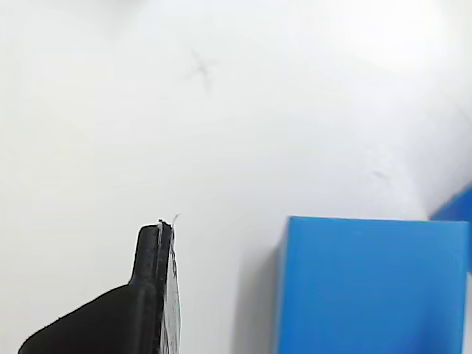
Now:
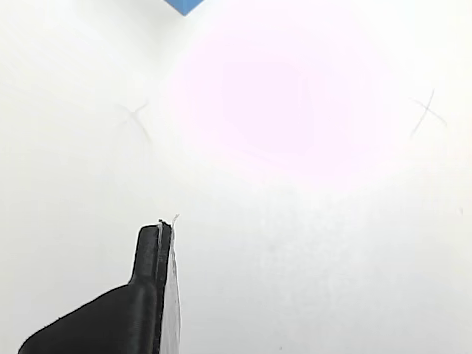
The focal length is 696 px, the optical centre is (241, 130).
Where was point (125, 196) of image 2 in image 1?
out of view
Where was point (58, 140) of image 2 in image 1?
out of view
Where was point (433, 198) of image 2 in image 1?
out of view
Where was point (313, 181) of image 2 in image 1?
out of view
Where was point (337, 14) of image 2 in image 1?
out of view
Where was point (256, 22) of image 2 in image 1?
out of view
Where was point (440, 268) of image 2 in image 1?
out of view
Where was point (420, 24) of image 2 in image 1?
out of view
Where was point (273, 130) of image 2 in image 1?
out of view
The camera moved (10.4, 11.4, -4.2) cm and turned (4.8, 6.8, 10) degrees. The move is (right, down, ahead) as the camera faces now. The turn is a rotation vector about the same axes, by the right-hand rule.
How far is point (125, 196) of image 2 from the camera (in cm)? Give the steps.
Match in image 1: out of view, so can't triangulate
Depth by eye ≈ 22.4 cm
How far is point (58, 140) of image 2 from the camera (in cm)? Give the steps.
Match in image 1: out of view, so can't triangulate
Depth by eye ≈ 23.0 cm
